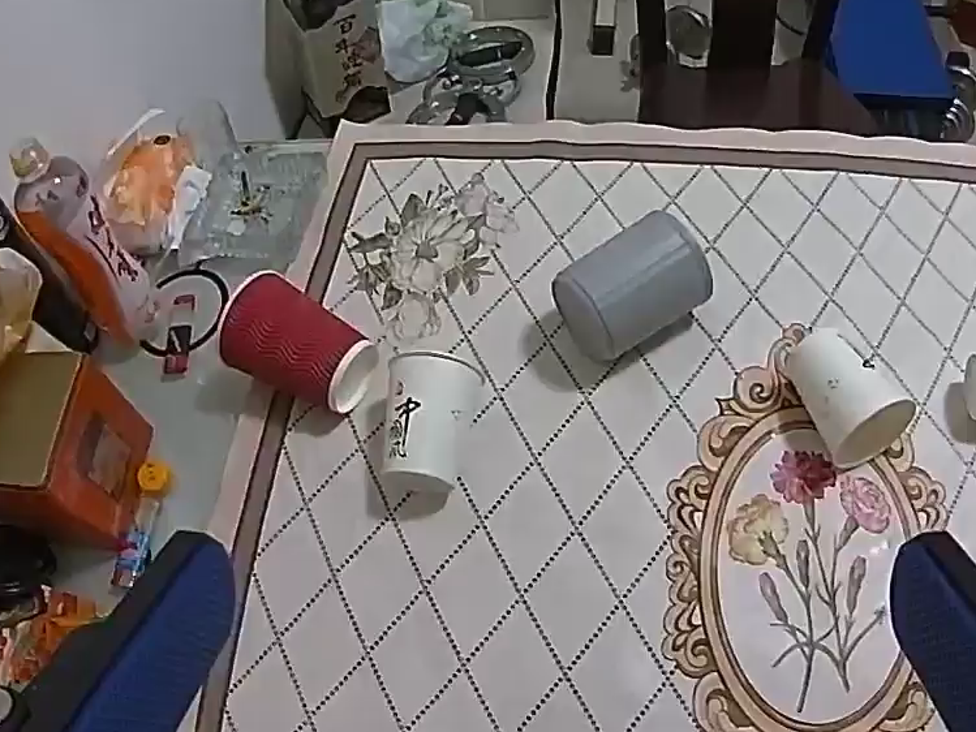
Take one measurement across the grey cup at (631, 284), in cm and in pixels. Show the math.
Actual size ≈ 7.7 cm
Opposite edges: (605, 243), (661, 329)
Size in pixels = √((661 − 605)² + (329 − 243)²) = 103 px
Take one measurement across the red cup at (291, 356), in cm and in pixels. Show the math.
Actual size ≈ 7.2 cm
Opposite edges: (276, 388), (318, 304)
Size in pixels = √((318 − 276)² + (388 − 304)²) = 94 px
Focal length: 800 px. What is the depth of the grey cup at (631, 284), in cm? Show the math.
Distance from the camera = focal length × actual size / size in pixels = 800 × 7.7 / 103 = 59.8 cm
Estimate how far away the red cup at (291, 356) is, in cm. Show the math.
Distance from the camera = focal length × actual size / size in pixels = 800 × 7.2 / 94 = 61.3 cm
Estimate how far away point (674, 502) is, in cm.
55.7
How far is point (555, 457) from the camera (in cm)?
58.3
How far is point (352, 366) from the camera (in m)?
0.58
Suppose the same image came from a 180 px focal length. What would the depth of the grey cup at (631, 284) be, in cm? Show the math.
Distance from the camera = focal length × actual size / size in pixels = 180 × 7.7 / 103 = 13.5 cm
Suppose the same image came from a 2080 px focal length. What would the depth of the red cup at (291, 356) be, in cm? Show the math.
Distance from the camera = focal length × actual size / size in pixels = 2080 × 7.2 / 94 = 159.3 cm
